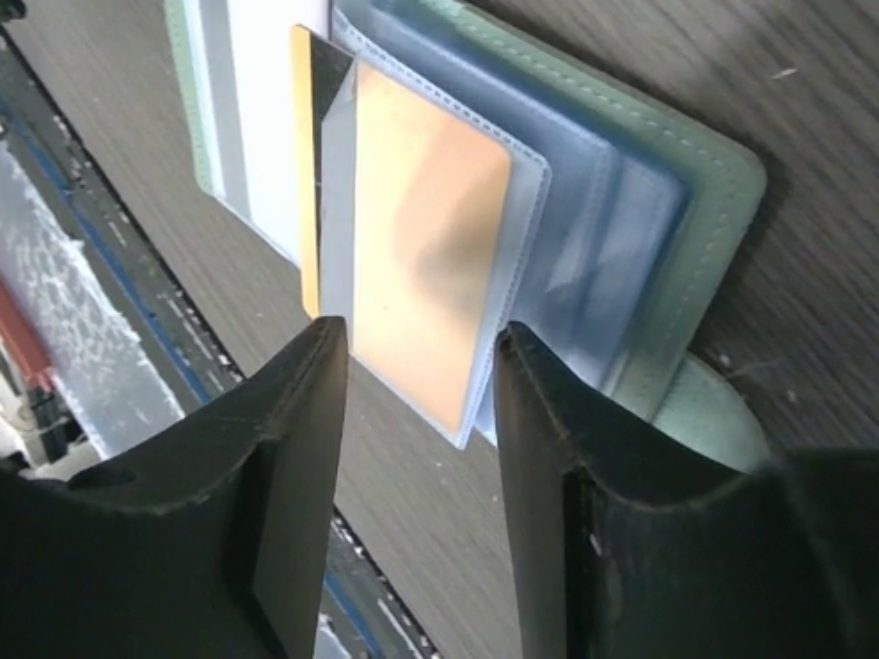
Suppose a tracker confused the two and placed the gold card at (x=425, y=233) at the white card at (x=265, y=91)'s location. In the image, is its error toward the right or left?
Left
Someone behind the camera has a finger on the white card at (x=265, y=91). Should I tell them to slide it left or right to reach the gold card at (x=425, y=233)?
Right
